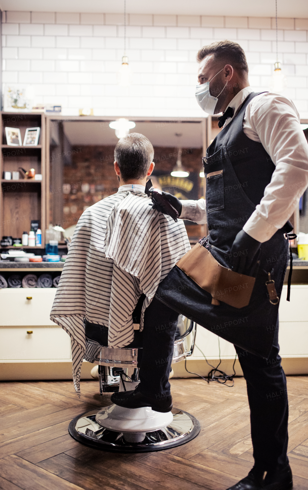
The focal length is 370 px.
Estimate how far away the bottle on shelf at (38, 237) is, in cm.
297.9
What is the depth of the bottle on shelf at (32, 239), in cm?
298.4
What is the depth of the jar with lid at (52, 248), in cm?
293.0
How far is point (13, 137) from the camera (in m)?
3.039
